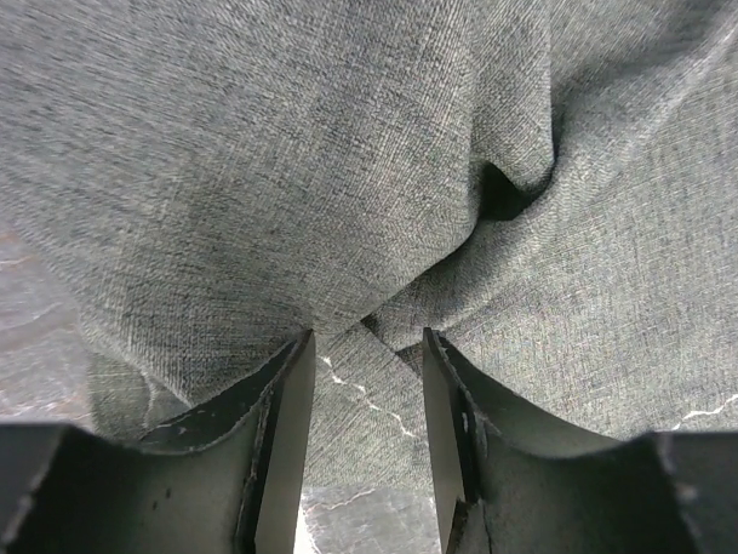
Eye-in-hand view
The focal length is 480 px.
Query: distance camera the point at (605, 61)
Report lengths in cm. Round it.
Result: Estimated at 17cm.
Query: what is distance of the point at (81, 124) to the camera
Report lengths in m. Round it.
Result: Approximately 0.11m.
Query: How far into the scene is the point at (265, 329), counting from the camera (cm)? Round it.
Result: Depth: 15cm.
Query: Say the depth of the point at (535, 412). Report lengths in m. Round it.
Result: Somewhere near 0.08m.
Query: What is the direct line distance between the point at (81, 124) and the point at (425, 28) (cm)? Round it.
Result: Straight line: 9cm.
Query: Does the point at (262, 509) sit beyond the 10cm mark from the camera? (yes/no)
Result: No.
